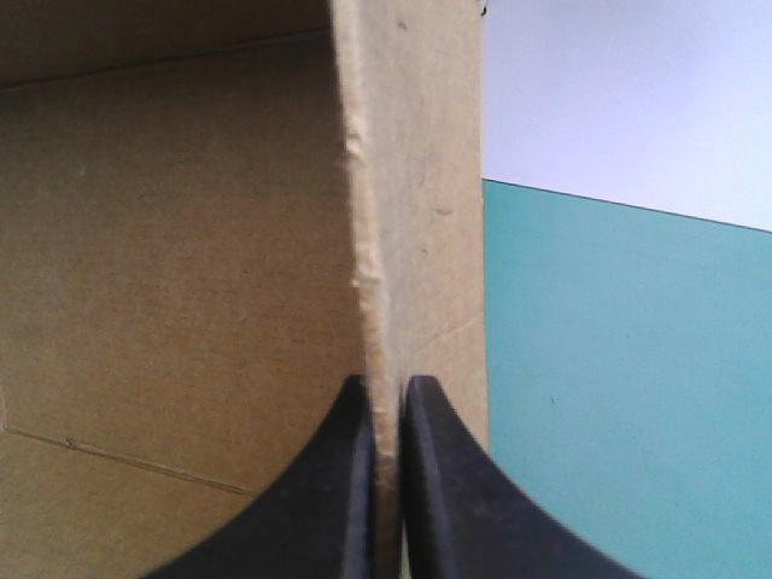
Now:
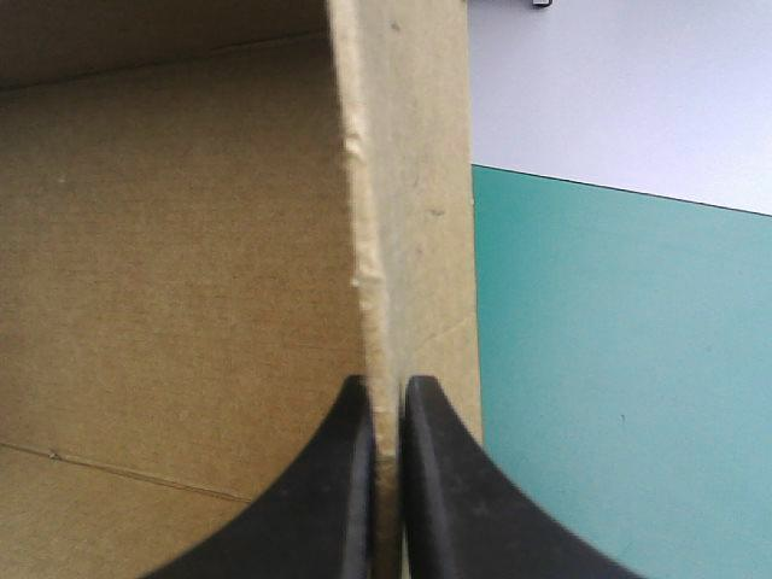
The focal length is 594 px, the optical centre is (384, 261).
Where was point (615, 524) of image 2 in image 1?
[545, 496]
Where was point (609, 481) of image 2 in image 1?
[539, 458]
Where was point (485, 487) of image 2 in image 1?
on the gripper
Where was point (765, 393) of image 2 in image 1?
[675, 374]
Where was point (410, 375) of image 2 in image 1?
moved
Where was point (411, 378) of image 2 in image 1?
moved
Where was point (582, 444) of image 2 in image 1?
[514, 425]
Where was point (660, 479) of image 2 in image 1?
[584, 454]
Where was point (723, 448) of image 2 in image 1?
[639, 423]
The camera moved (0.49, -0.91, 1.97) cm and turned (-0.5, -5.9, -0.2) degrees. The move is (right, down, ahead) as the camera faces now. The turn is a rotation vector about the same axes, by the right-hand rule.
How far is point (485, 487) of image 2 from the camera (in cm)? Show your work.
Match in image 1: it moves with the camera, so can't triangulate
Depth by eye ~ 8.0 cm
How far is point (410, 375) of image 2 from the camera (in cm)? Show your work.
Match in image 1: it moved, so can't triangulate
Depth by eye ~ 11.5 cm
